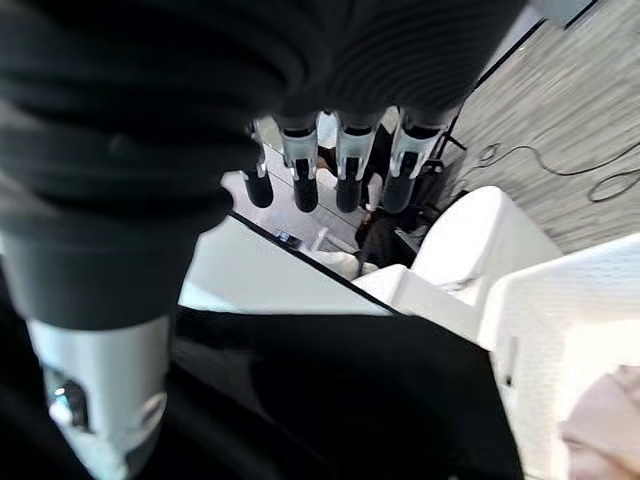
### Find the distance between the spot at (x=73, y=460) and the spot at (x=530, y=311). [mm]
553 mm.

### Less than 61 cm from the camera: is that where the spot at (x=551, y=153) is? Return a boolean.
False

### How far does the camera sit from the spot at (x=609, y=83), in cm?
121 cm.

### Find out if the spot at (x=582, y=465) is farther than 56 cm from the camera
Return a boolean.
False

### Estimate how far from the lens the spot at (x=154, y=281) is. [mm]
65 mm.

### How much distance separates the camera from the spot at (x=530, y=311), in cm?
47 cm.

